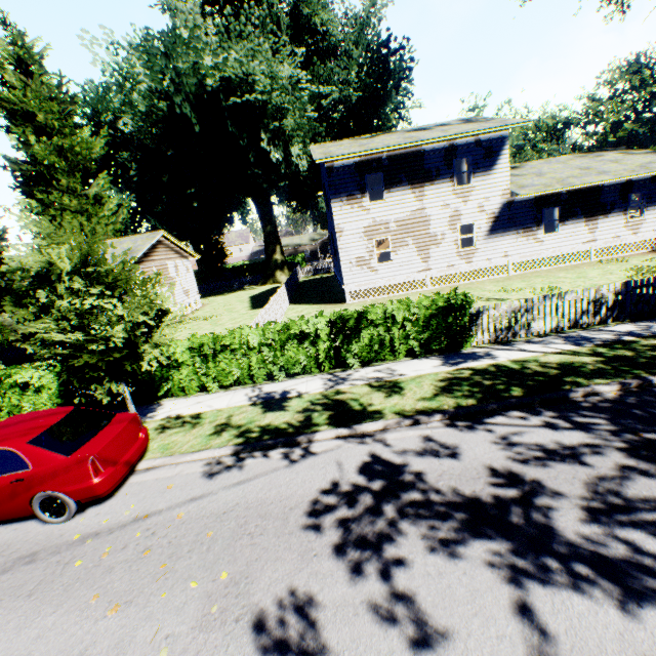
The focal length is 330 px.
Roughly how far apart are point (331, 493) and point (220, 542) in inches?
71.4

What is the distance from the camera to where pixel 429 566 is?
4.04 metres

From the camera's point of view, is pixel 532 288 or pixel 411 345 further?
pixel 532 288

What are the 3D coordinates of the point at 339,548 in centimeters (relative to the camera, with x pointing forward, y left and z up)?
(447, -16, -301)

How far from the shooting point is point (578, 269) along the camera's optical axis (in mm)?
18734

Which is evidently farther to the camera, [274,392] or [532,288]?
[532,288]

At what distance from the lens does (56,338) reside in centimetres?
614

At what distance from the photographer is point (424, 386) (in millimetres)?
8234

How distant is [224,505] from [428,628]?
3582 mm

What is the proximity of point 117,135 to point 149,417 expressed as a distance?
29.0 meters

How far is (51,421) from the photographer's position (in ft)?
20.9

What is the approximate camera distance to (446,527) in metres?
4.51

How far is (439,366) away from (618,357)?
416 centimetres

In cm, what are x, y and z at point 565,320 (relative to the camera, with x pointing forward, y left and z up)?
(1021, -739, 24)

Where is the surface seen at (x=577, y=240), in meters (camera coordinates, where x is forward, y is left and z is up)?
(19.64, -14.95, 5.25)

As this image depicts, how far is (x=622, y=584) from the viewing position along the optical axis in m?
3.50

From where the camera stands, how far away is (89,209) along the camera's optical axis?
24.5m

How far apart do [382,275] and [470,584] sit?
56.8ft

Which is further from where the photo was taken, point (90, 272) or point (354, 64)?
point (354, 64)

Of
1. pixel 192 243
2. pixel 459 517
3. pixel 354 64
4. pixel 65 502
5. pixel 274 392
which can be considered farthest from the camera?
pixel 192 243

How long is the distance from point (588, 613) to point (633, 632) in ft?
1.10

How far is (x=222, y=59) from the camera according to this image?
75.8 feet

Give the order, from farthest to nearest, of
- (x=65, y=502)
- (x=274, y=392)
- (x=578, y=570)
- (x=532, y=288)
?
(x=532, y=288), (x=274, y=392), (x=65, y=502), (x=578, y=570)
